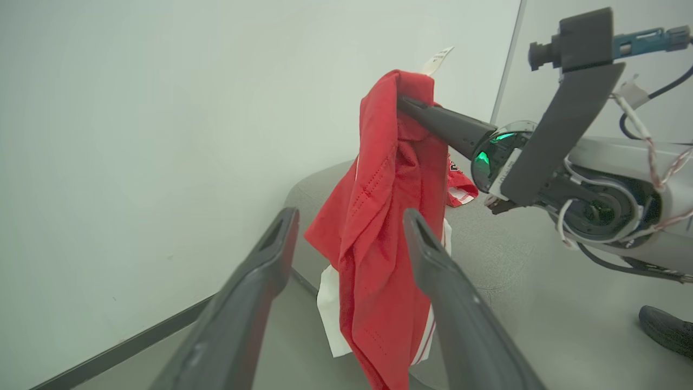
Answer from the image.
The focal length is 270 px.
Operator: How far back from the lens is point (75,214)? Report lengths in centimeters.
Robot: About 43.8 centimeters
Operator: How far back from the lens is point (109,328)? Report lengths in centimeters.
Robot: About 55.1 centimeters
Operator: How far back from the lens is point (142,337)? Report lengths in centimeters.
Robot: About 61.3 centimeters
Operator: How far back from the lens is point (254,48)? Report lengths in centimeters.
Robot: About 54.0 centimeters
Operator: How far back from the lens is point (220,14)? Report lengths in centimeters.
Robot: About 47.2 centimeters
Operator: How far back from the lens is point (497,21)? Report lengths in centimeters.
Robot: About 106.6 centimeters
